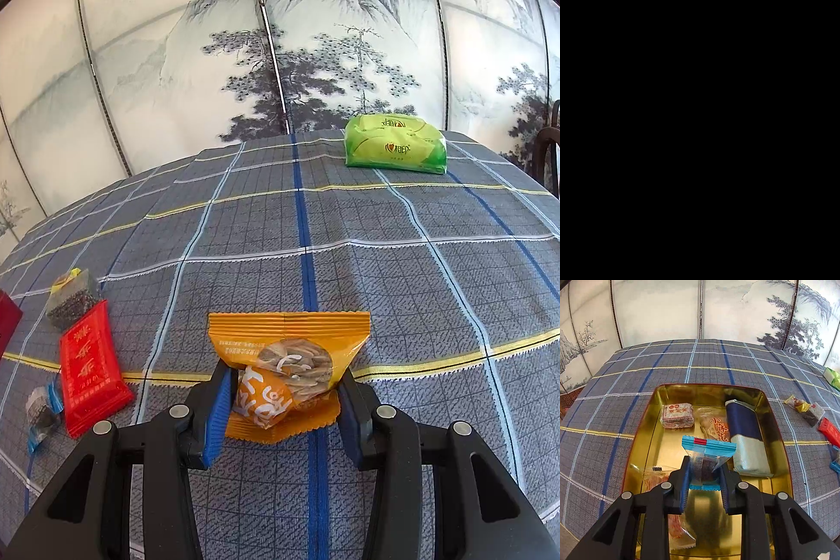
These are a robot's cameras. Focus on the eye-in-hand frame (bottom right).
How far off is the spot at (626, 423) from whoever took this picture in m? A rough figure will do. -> I'd say 0.22 m.
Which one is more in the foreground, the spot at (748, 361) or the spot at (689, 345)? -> Going with the spot at (748, 361).
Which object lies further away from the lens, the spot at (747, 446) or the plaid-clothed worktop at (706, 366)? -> That's the plaid-clothed worktop at (706, 366).
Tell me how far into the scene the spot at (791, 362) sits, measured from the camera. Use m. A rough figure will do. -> 0.41 m, roughly.
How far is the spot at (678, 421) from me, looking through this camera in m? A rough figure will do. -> It's about 0.20 m away.
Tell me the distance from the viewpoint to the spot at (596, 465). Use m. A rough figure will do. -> Roughly 0.16 m.
